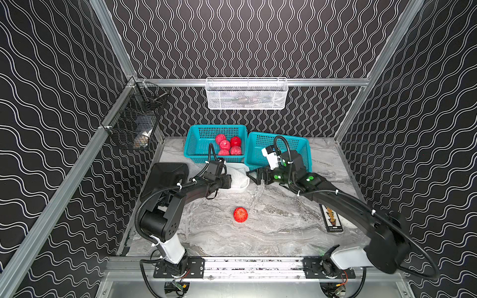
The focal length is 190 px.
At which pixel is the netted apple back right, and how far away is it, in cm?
(219, 138), 113.7 cm
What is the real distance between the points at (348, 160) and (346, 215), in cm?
68.4
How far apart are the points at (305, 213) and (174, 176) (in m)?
0.695
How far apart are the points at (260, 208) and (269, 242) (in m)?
0.159
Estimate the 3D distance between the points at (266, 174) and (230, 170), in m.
0.312
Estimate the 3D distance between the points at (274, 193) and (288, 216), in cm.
13.1
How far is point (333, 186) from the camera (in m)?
0.565
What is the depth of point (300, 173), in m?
0.625
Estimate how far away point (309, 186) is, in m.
0.573
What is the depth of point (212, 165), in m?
0.767
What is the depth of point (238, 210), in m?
0.852
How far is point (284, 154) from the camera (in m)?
0.640
